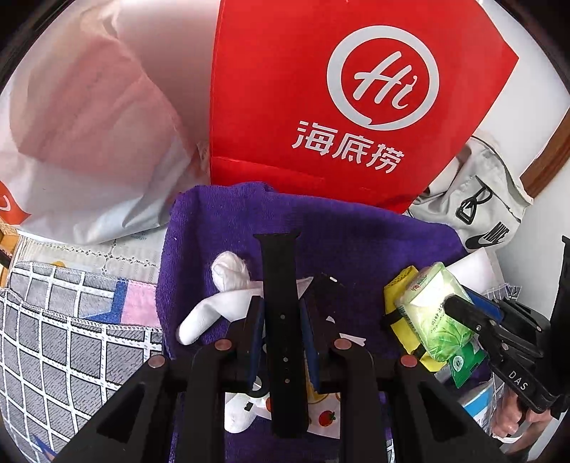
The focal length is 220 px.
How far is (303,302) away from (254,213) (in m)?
0.09

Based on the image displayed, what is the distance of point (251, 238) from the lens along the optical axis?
0.611 feet

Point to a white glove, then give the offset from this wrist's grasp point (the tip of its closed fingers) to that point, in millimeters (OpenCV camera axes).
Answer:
[228,274], offset (-35, -17, 13)

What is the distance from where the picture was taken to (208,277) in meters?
0.16

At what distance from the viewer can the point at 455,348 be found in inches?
5.24

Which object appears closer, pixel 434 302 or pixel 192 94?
pixel 434 302

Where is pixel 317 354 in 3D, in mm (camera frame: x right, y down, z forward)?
(13, 40, 74)

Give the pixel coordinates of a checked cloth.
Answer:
(71, 338)

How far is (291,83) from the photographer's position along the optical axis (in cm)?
11.2

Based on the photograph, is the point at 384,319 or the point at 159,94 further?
the point at 384,319

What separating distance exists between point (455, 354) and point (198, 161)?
12.18 inches

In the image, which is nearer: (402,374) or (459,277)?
(402,374)

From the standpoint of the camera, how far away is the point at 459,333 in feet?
0.44

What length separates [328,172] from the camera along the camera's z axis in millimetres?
181

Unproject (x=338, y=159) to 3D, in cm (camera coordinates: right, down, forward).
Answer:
(4.7, -7.4, 16.8)

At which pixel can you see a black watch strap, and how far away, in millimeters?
(280, 271), 136 millimeters

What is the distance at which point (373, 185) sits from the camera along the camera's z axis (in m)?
0.19

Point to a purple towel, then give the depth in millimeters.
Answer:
(356,232), 215 millimeters

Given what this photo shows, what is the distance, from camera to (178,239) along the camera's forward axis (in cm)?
14.4

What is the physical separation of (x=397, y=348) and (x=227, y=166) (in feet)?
0.76

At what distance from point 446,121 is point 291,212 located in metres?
0.16

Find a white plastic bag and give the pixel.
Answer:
(89, 125)
